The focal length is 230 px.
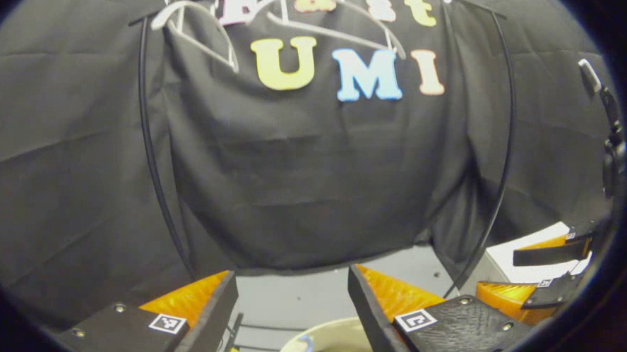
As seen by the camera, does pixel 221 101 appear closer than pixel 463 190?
Yes

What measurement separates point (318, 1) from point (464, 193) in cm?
152.2

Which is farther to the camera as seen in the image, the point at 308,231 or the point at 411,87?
the point at 308,231

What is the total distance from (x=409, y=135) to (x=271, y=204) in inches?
32.61

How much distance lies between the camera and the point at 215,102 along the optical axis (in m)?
0.939

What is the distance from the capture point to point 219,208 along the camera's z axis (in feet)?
3.692

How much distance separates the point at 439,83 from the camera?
960 mm

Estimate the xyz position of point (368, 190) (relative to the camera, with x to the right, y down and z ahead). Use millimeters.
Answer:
(297, 89, 1196)

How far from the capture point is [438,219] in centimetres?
135.2

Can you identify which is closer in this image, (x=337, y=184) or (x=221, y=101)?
(x=221, y=101)

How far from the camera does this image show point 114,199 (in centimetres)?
67.3

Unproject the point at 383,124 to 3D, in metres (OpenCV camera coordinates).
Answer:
(0.351, -0.281, 1.057)

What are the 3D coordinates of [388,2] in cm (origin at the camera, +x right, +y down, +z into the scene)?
(45.5, -102.6, 81.0)

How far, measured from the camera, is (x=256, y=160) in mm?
1049

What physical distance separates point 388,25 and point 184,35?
1103 mm

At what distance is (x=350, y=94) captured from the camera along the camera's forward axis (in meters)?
1.003

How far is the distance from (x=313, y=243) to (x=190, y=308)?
4.173 ft

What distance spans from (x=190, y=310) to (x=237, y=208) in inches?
43.64

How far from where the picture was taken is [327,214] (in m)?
1.226

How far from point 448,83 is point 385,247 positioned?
1.223 m

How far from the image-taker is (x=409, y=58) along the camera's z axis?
0.935 m
